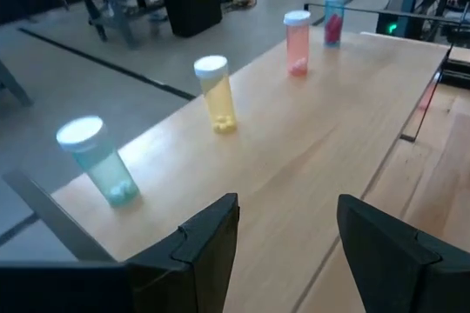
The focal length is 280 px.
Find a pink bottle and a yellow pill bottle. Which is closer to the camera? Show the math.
Pink bottle: pixel (297, 17), depth: about 28.9 cm
Yellow pill bottle: pixel (210, 66), depth: about 21.6 cm
Compare the depths: 21.6 < 28.9
Closer: yellow pill bottle
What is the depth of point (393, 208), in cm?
35.4
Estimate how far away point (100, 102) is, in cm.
223.8
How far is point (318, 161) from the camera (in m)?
0.220
